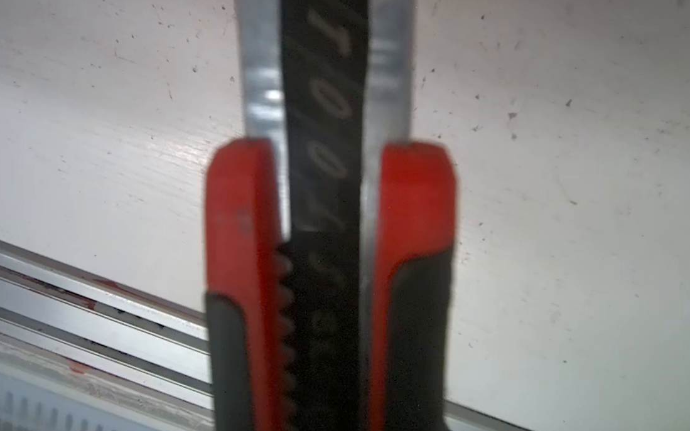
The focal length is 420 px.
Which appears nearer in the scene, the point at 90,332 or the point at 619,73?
the point at 619,73

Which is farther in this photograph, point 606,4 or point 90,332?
point 90,332

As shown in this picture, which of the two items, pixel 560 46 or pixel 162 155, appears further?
pixel 162 155

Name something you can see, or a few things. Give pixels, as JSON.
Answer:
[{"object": "knife", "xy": [414, 221]}]

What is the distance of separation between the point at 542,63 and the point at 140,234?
22.8cm

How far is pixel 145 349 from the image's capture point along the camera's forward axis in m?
0.275

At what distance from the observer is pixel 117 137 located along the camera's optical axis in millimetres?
224

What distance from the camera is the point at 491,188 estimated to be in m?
0.216

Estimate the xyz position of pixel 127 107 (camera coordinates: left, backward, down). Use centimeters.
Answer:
(11.5, -21.7, -5.4)

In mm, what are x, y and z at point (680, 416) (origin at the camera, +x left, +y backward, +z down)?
(-193, -254, 108)

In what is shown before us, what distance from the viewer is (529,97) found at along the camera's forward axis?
19.8 cm

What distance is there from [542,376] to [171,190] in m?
0.234

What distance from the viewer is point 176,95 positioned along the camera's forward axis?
21.2cm

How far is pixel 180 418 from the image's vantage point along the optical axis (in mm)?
290

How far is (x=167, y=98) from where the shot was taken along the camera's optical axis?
21.4 centimetres

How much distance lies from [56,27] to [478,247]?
0.794ft

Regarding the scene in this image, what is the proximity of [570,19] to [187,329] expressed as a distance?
260mm

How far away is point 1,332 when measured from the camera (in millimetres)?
280
